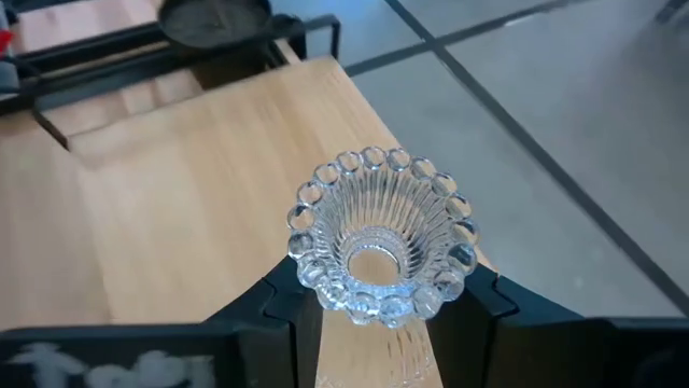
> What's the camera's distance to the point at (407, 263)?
0.09 meters.
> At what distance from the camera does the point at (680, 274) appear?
1.29 meters.
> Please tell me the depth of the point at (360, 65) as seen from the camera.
1.74 meters.
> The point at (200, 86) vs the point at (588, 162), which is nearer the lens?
The point at (200, 86).
